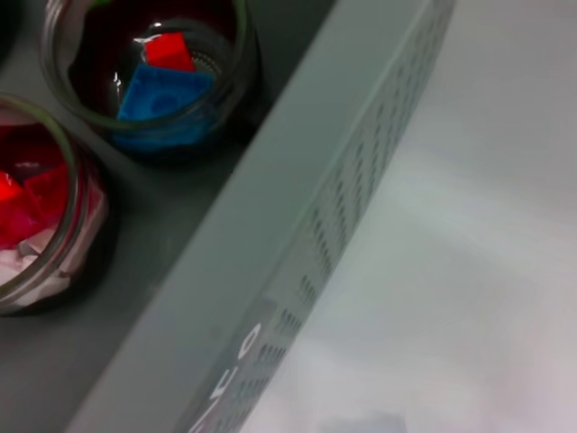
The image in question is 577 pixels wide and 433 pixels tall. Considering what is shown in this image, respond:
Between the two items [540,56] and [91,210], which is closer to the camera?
[91,210]

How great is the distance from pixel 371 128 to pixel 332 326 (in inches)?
4.15

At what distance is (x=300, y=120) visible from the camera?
65 mm

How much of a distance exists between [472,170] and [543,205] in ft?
0.09

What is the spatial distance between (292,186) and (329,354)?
15.5cm

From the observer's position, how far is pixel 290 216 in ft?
0.21

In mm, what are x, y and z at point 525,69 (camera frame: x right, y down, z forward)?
(98, -61, 224)

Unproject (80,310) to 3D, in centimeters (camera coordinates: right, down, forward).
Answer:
(-8.1, 3.6, 22.1)

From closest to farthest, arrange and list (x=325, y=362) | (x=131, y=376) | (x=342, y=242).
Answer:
(x=131, y=376), (x=342, y=242), (x=325, y=362)

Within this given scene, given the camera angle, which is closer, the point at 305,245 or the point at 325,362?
the point at 305,245

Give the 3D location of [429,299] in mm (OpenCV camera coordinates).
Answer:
(55, 30, 208)

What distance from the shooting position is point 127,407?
6.0cm

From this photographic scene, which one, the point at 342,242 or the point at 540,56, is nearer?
the point at 342,242

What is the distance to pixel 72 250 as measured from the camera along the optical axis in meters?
0.18

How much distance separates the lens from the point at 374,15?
0.07 m

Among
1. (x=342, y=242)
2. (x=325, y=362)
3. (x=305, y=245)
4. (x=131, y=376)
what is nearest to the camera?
(x=131, y=376)

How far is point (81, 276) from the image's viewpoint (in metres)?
0.20

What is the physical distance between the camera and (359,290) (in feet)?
0.69

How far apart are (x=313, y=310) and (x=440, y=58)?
116mm

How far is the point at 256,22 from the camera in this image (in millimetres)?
240

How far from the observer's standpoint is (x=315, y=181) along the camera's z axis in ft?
0.21

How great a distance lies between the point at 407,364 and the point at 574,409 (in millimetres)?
59
